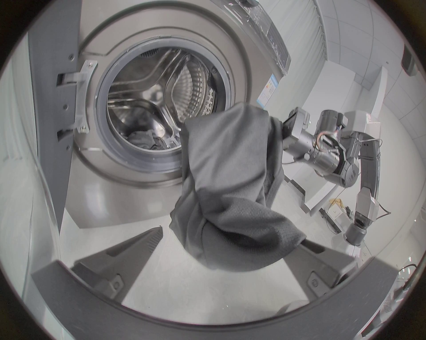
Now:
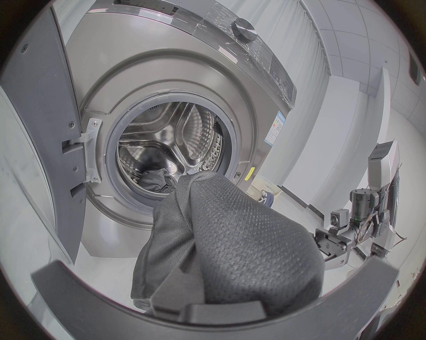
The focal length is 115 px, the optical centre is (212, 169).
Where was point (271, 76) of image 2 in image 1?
[268, 40]
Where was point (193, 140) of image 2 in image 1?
[182, 100]
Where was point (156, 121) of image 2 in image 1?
[145, 79]
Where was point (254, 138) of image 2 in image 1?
[247, 96]
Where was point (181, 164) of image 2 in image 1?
[169, 127]
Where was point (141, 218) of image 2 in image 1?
[130, 174]
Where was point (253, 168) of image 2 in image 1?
hidden
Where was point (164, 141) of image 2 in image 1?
[153, 100]
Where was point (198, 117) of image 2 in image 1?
[188, 76]
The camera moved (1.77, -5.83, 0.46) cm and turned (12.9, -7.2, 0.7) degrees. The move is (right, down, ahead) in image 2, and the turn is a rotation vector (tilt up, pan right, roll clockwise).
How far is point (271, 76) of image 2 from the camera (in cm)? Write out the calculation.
Match in image 1: (268, 40)
Lens distortion: too large to triangulate
Estimated depth ≈ 21.6 cm
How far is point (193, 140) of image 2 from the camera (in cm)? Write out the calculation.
Match in image 1: (182, 100)
Lens distortion: too large to triangulate
Estimated depth ≈ 56.8 cm
